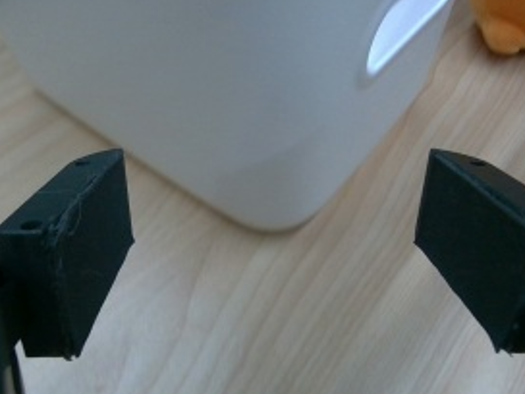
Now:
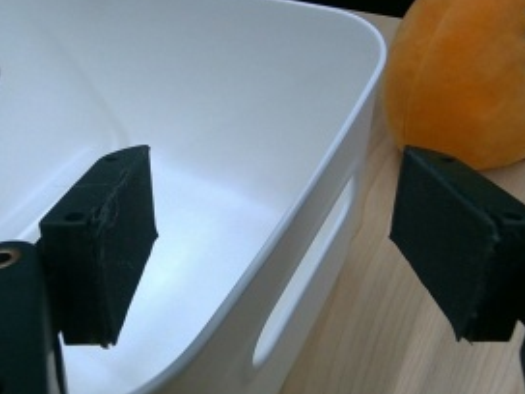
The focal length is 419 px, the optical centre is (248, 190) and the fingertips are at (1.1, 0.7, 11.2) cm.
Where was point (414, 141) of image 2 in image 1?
[496, 7]
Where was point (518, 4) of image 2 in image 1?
out of view
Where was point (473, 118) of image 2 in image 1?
out of view
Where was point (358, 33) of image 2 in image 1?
out of view
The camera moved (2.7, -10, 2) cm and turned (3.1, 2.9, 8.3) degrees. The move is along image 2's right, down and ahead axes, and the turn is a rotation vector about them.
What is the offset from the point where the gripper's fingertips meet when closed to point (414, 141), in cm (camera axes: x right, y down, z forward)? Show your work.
Same point in image 1: (496, 7)
Lens distortion: small
Without the rotation = (496, 7) rotated by (-3.1, -2.9, -8.3) degrees = (437, 7)
Parallax in y = 7 − 141 = -134 px
Pixels from centre = 7 − 190 = -183 px
Depth = (focal length × move down − pixels from centre × move ahead) ÷ parallax = (419 × (-10) − (-183) × 2) ÷ (-134) = (-4190 − (-366)) ÷ (-134) = -3824 ÷ (-134) = 28.5 cm
Right of the camera = (x − centre x) × depth ÷ focal length = (414 − 248) × 28.5 ÷ 419 = 11.3 cm
Down from the camera = (y − centre y) × depth ÷ focal length = (141 − 190) × 28.5 ÷ 419 = -3.3 cm
Offset = (right, down, depth) − fingertips = (11.3, -3.3, 28.5) − (1.1, 0.7, 11.2) = (10.2, -4.0, 17.3) cm
Would the fingertips close on that exact spot? no
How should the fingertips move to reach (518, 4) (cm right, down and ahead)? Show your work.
Same point in image 1: out of view, so can't triangulate
Depth by eye ≈ 22.9 cm
Right of the camera ≈ 14.9 cm
Down from the camera ≈ -10.3 cm
Offset = (right, down, depth) − fingertips = (14.9, -10.3, 22.9) − (1.1, 0.7, 11.2) = (13.8, -11.0, 11.7) cm
Would the fingertips close on that exact spot? no
